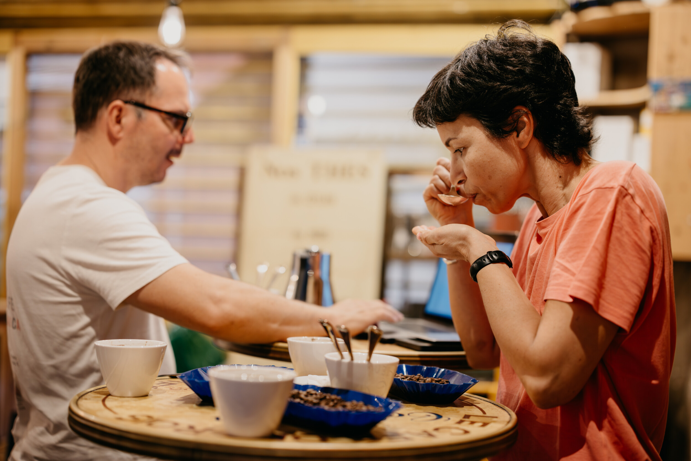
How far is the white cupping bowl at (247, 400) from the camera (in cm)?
79.5
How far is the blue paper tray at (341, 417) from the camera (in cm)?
83.5
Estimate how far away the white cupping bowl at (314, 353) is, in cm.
111.8
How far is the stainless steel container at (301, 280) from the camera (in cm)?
194.0
